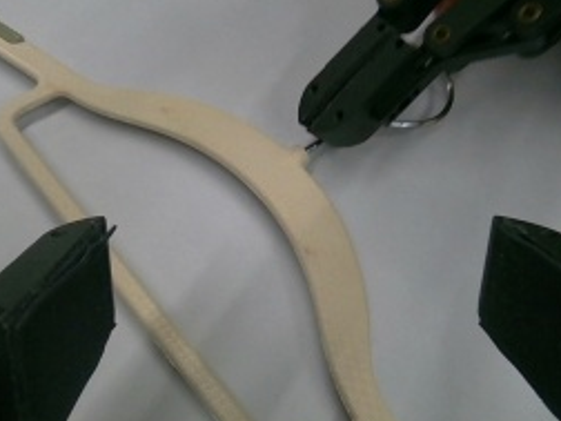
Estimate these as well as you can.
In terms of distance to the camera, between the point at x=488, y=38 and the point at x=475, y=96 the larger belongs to the point at x=475, y=96.
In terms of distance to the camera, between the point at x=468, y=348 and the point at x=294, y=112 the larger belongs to the point at x=294, y=112.
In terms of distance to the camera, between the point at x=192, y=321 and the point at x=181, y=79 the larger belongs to the point at x=181, y=79.
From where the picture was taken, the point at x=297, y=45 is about 20.6 centimetres away.
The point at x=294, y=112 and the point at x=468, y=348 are 10.1 centimetres apart.
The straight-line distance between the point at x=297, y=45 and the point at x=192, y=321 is 12.7 centimetres.
